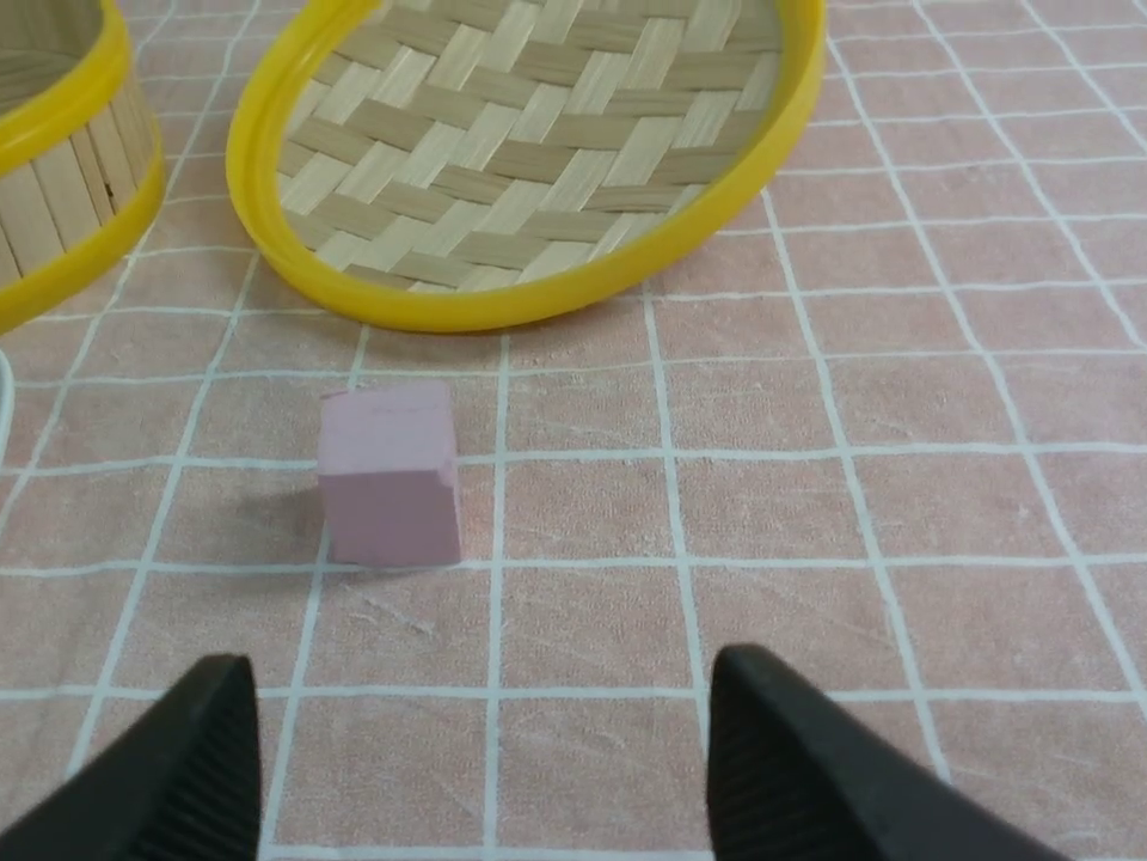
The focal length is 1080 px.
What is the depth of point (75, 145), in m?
0.381
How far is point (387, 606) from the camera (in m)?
0.278
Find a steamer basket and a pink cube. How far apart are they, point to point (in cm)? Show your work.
Steamer basket: pixel (496, 151), depth ≈ 41.5 cm
Pink cube: pixel (385, 426), depth ≈ 27.5 cm
Offset in the image plane ≈ 11.4 cm
Depth offset = 41.5 - 27.5 = 14.0 cm
Straight-line distance = sqrt(offset in the image plane^2 + depth offset^2) = sqrt(11.4^2 + 14.0^2) = 18.1 cm
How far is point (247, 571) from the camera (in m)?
0.292
